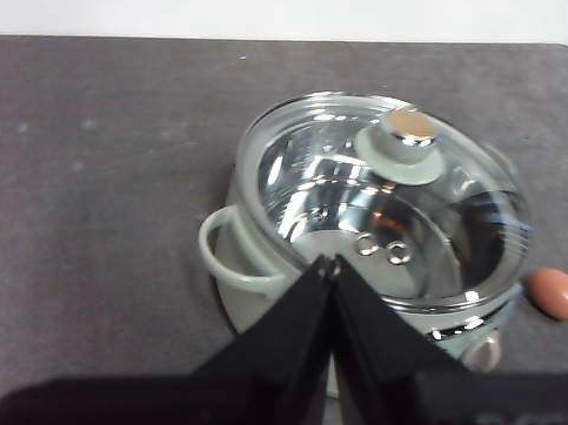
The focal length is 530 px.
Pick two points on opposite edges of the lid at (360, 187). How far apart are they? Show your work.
Physical size ~ 23.6 cm
Edges: (242, 139), (523, 255)
Size in pixels = sqrt((523 - 242)**2 + (255 - 139)**2) = 304 px
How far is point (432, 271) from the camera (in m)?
0.50
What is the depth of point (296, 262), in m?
0.34
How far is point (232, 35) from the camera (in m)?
0.83
